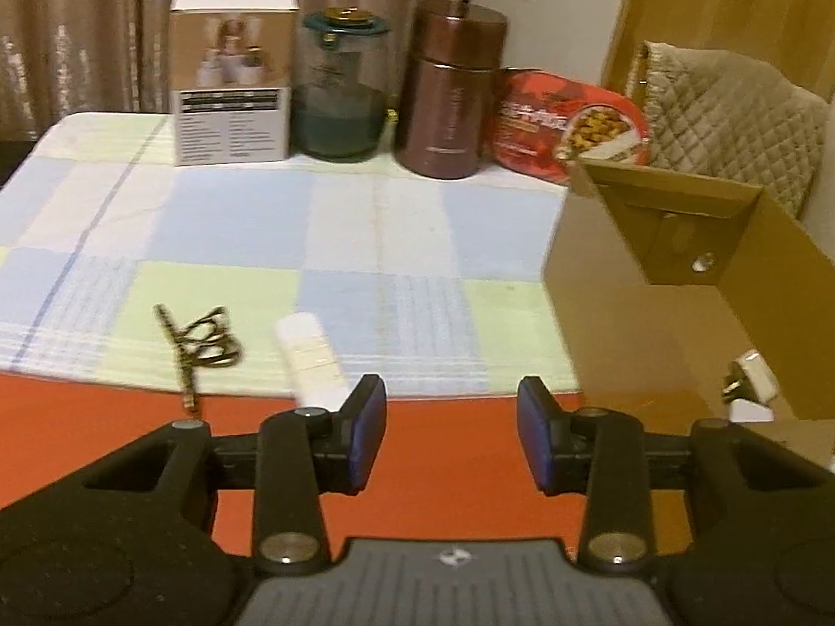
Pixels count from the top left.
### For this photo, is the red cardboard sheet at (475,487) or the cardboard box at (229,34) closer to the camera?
The red cardboard sheet.

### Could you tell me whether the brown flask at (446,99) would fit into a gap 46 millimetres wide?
No.

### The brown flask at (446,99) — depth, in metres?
0.604 metres.

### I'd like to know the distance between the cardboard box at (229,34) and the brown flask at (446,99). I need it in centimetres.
24.5 centimetres.

